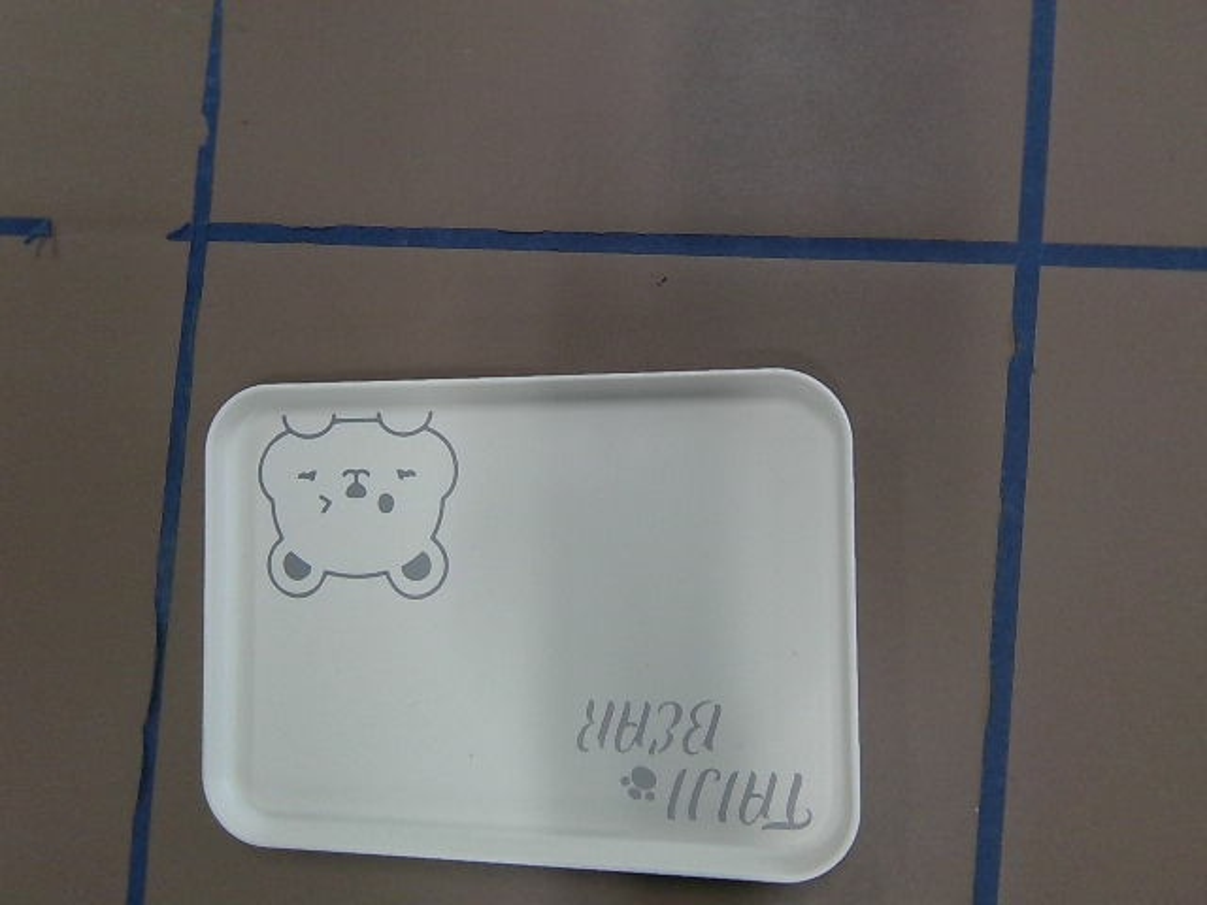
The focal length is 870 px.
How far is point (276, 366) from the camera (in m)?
0.441
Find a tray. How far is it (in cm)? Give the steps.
Position in the image: (530, 621)
Opposite edges: (206, 625), (853, 625)
Apparent size = 853 − 206 = 647 px
Actual size ≈ 31.2 cm
Depth = focal length × actual size / apparent size = 870 × 31.2 / 647 = 42.0 cm
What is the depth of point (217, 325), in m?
0.448
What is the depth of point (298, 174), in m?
0.444
